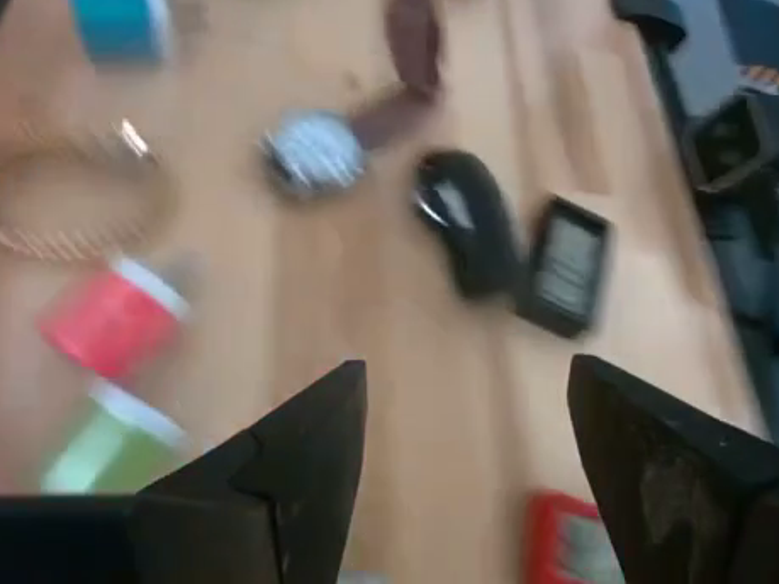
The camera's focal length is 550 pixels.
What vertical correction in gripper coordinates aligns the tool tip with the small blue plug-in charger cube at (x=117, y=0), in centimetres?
Shift 8.7 cm up.

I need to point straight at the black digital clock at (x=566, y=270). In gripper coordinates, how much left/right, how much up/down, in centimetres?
You'd move 5.4 cm to the right and 2.5 cm down.

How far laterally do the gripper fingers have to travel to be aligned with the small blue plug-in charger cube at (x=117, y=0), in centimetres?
13.3 cm to the left or so.

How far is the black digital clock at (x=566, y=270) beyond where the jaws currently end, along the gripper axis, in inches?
Looks like 5.6 in.

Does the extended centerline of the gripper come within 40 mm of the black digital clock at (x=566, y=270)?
No

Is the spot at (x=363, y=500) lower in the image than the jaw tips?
Yes.

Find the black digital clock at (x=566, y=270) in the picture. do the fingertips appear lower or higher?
In the picture, the fingertips appear lower than the black digital clock at (x=566, y=270).

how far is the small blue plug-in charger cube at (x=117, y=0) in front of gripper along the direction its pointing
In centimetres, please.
That'd be 14.6 cm.

